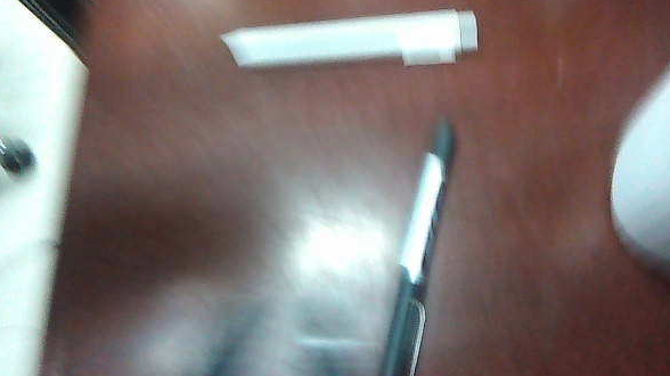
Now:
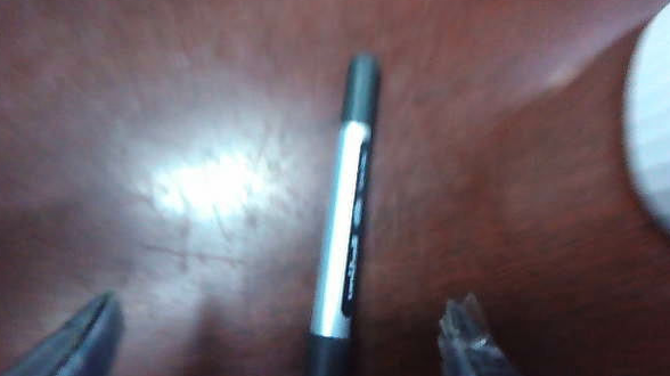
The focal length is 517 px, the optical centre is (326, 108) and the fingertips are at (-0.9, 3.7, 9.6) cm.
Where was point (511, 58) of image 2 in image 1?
[543, 137]
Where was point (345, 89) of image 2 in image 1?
[433, 135]
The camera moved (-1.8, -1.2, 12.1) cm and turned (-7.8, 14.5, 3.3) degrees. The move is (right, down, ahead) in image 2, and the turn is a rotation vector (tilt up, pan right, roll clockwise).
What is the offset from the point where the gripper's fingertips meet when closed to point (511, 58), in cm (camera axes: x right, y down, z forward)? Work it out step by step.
In image 1: (543, 137)
Lens distortion: small
Corrected for the turn = (543, 137) rotated by (7.8, -14.5, -3.3) degrees = (401, 58)
Disparity in x = 401 − 511 = -110 px
Pixels from centre = 401 − 326 = 75 px
Depth = (focal length × move right − pixels from centre × move ahead) ÷ disparity = (517 × (-1.8) − 75 × 12.1) ÷ (-110) = (-930.6 − 907.5) ÷ (-110) = -1838.1 ÷ (-110) = 16.7 cm
Right of the camera = (x − centre x) × depth ÷ focal length = (511 − 326) × 16.7 ÷ 517 = 6.0 cm
Down from the camera = (y − centre y) × depth ÷ focal length = (58 − 108) × 16.7 ÷ 517 = -1.6 cm
From the fingertips = (right, down, depth) − fingertips = (6.0, -1.6, 16.7) − (-0.9, 3.7, 9.6) = (6.9, -5.3, 7.1) cm
Is that point where the fingertips would close? no
